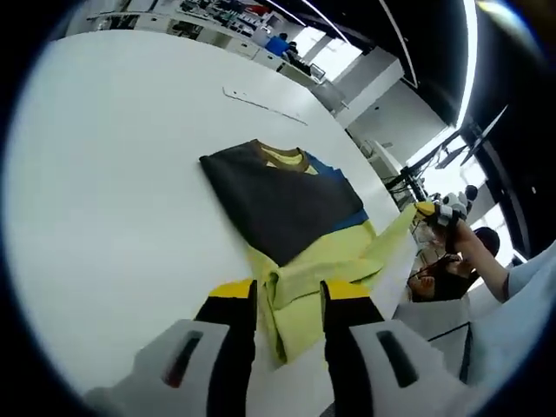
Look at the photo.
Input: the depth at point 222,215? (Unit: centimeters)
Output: about 19.2 cm
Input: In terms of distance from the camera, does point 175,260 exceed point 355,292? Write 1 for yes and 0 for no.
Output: 1
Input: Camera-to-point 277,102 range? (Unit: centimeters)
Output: about 50.3 cm
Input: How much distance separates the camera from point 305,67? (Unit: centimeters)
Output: about 223.6 cm
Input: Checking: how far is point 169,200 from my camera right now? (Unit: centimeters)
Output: about 16.1 cm
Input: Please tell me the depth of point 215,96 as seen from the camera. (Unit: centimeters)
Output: about 32.1 cm
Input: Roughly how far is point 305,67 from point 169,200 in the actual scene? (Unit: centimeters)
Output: about 298.8 cm
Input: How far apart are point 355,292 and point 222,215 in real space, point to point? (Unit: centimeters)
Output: about 15.4 cm
